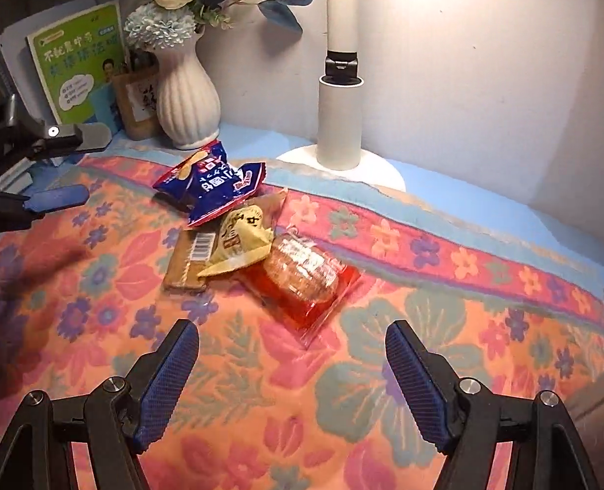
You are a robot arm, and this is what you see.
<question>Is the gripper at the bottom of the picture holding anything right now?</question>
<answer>No, its two fingers are open with nothing between them.</answer>
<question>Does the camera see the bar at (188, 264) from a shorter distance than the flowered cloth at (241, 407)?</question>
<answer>no</answer>
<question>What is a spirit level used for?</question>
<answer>It is used to check whether a surface is perfectly horizontal or vertical.</answer>
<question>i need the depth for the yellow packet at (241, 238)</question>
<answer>21.4 centimetres</answer>
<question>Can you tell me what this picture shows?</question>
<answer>It shows a few wrapped snack packets piled on a colorful cloth, with an open gripper in front and a vase, a book and a white stand behind.</answer>
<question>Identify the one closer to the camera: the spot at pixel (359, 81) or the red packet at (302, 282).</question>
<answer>the red packet at (302, 282)</answer>
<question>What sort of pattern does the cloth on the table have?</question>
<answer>It has a colorful pattern of flowers and leaves.</answer>
